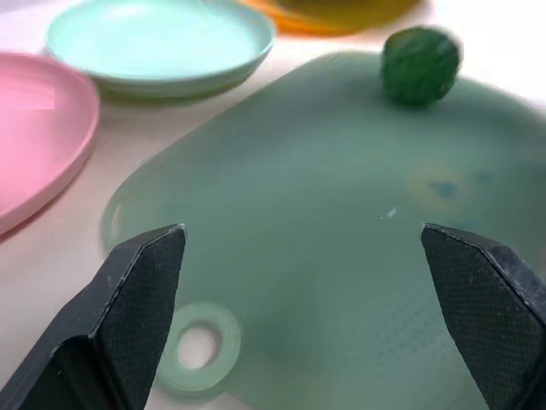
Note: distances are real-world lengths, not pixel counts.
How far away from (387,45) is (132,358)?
26.7cm

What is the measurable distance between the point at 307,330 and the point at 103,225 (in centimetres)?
11.7

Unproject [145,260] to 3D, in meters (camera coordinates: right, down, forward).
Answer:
(-0.028, 0.012, 0.075)

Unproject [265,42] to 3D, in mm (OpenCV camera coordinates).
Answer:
(-7, -149, 304)

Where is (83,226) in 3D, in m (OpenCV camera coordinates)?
(-0.100, 0.011, 0.175)

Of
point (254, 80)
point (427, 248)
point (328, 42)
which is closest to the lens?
point (427, 248)

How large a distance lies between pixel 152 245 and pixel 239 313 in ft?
0.248

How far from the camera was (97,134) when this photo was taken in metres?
0.226

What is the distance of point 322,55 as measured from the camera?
318 mm

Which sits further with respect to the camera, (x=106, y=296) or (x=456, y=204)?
(x=456, y=204)

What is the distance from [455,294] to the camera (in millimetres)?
83

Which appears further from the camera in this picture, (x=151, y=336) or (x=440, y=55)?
(x=440, y=55)

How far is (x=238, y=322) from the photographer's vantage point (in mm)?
141

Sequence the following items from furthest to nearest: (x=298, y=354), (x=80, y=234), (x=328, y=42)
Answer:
(x=328, y=42) > (x=80, y=234) > (x=298, y=354)

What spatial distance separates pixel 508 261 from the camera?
0.070m

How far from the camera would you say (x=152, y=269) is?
3.05 inches

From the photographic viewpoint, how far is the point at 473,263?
75mm

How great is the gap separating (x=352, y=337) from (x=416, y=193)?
0.328 feet

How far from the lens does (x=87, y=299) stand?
6.3cm

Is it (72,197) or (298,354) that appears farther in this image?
(72,197)

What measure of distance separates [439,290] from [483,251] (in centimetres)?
2.3

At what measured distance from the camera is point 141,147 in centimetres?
22.0
